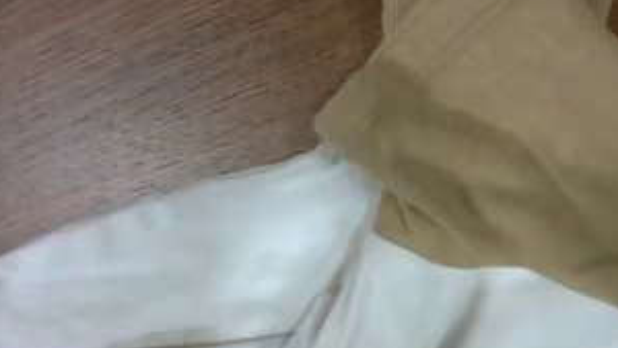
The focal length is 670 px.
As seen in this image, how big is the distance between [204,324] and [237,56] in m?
0.089

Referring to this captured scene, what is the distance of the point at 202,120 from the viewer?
22.5 centimetres

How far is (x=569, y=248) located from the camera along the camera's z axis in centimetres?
17.9

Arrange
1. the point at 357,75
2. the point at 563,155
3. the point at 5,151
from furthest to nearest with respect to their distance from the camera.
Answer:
the point at 5,151, the point at 357,75, the point at 563,155

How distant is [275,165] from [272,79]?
2.7 cm

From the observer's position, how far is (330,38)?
20.5 cm

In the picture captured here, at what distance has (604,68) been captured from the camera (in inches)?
6.79

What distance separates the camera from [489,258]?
0.187 metres

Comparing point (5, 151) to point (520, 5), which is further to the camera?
point (5, 151)

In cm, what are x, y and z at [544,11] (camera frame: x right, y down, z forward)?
(6.5, -4.5, 17.7)

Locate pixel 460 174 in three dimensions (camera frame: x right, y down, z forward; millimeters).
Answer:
(44, 0, 190)

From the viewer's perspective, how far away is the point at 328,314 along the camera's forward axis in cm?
20.8

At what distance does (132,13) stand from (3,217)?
0.295 feet

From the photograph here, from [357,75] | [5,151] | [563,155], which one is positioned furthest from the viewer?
[5,151]

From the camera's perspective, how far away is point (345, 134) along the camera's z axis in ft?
0.663

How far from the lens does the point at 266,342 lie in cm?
21.8

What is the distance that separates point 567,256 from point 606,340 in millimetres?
27

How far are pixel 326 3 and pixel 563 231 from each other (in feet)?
0.318

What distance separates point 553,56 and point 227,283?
0.125 m

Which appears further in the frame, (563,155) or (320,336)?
(320,336)

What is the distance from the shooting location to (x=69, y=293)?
0.250m

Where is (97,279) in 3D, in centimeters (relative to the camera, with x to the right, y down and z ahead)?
(-7.1, 3.6, 24.5)
